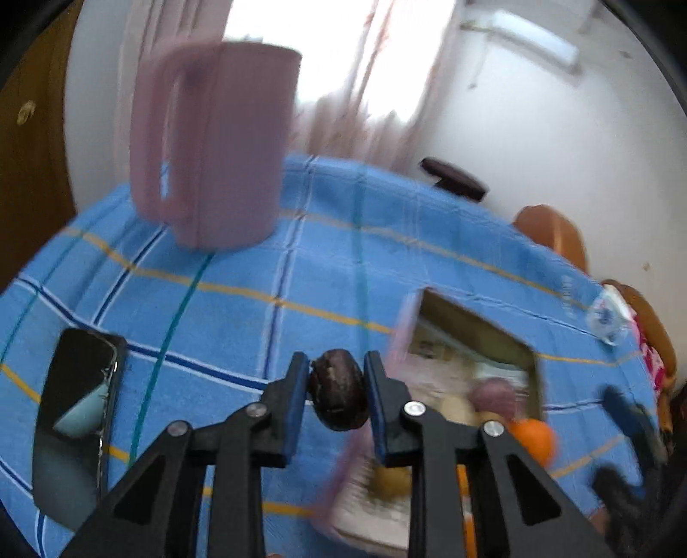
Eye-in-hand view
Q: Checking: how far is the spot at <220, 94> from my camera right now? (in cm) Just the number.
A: 14.7
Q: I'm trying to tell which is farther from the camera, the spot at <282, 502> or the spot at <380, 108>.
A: spot at <380, 108>
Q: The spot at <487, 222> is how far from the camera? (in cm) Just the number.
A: 37.4
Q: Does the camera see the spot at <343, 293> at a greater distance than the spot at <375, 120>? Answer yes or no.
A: no
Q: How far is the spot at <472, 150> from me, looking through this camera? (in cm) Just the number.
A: 193.8
